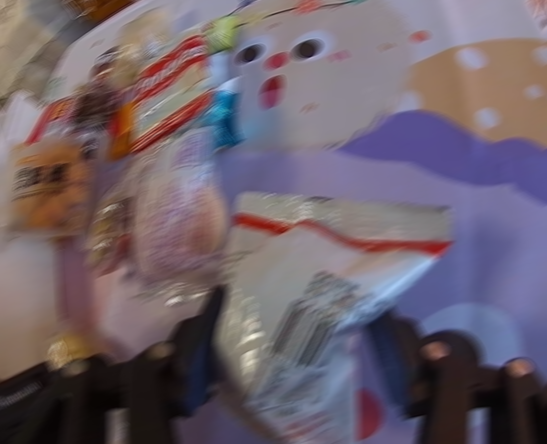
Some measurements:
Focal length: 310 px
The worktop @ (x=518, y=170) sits 11.7 cm from the camera.
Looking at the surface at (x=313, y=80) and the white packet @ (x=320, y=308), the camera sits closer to the white packet @ (x=320, y=308).
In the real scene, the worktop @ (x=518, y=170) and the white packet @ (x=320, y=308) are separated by 12.8 cm, point to point.
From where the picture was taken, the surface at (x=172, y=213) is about 13.9 cm away.
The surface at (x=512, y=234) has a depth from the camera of 11.4 cm.
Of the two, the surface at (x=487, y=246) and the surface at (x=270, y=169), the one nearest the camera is the surface at (x=487, y=246).
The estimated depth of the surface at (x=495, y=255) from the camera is 11.7 cm.
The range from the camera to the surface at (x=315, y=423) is 8.4 cm.
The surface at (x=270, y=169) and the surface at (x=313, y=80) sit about 6.4 cm from each other.
